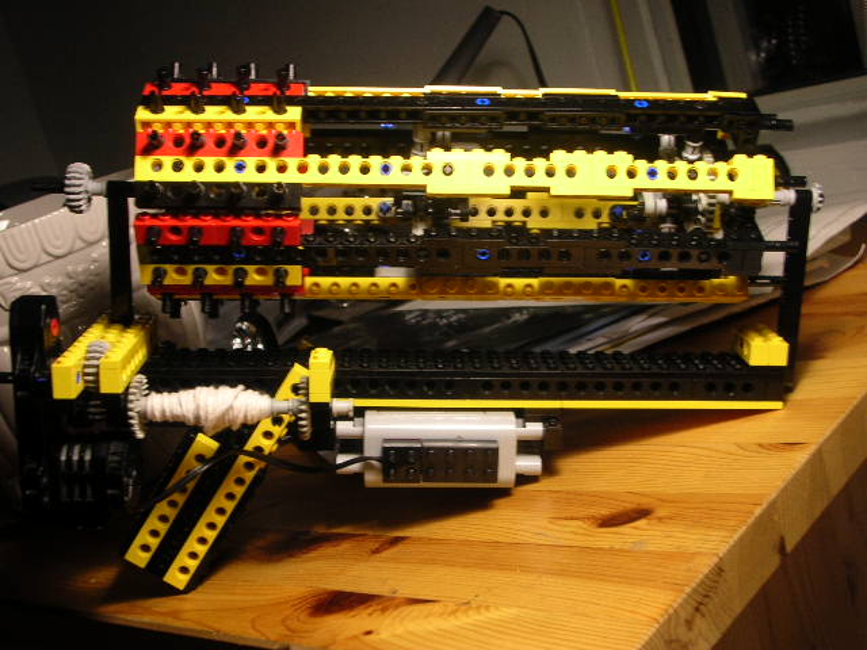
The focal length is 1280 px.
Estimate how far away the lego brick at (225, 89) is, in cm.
51.9
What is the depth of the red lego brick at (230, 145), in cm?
49.8
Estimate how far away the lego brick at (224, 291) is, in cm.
52.2
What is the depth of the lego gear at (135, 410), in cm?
49.6
